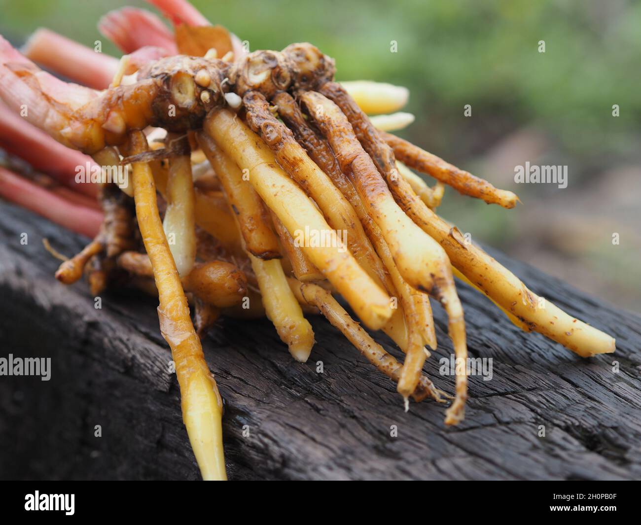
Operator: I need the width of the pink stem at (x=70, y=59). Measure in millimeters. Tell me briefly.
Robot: It measures about 13 mm.
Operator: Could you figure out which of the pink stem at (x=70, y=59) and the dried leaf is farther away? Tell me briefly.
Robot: The pink stem is deeper.
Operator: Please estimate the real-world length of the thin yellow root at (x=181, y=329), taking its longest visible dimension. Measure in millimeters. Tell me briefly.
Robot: It's about 89 mm long.
